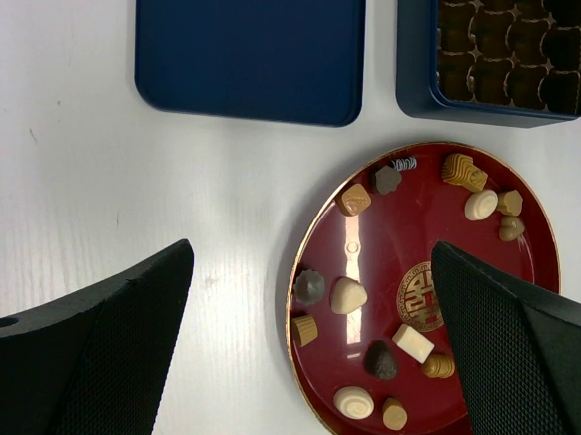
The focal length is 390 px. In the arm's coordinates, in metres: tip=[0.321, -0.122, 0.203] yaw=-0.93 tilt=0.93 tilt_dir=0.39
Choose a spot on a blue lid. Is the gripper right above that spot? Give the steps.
Blue lid: at (243, 40)
Going straight down, the gripper lands at: (240, 229)
Offset right in the picture ≈ 0.001 m
Offset up in the picture ≈ 0.157 m
Picture right, in the arm's axes = (cos(yaw), sin(yaw)) = (cos(-0.93), sin(-0.93)) = (0.598, -0.802)
Picture up, in the arm's axes = (-sin(yaw), cos(yaw)) = (0.802, 0.598)
Move = offset right * picture right + offset up * picture up = 0.001 * (0.598, -0.802) + 0.157 * (0.802, 0.598) = (0.127, 0.093) m
Goal = tip + move = (0.321, -0.122) + (0.127, 0.093) = (0.448, -0.029) m
Length of the move = sqrt(0.127^2 + 0.093^2) = 0.157 m
Lined up (within 0.02 m)? 0.157 >= 0.02, so no
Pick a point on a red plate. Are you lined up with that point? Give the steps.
Red plate: at (380, 247)
Going straight down, the gripper lands at: (240, 229)
Offset right in the picture ≈ 0.130 m
Offset up in the picture ≈ -0.020 m
Picture right, in the arm's axes = (cos(yaw), sin(yaw)) = (cos(-0.93), sin(-0.93)) = (0.598, -0.802)
Picture up, in the arm's axes = (-sin(yaw), cos(yaw)) = (0.802, 0.598)
Move = offset right * picture right + offset up * picture up = 0.130 * (0.598, -0.802) + (-0.020) * (0.802, 0.598) = (0.062, -0.116) m
Goal = tip + move = (0.321, -0.122) + (0.062, -0.116) = (0.383, -0.238) m
Length of the move = sqrt(0.062^2 + (-0.116)^2) = 0.132 m
Lined up (within 0.02 m)? 0.132 >= 0.02, so no
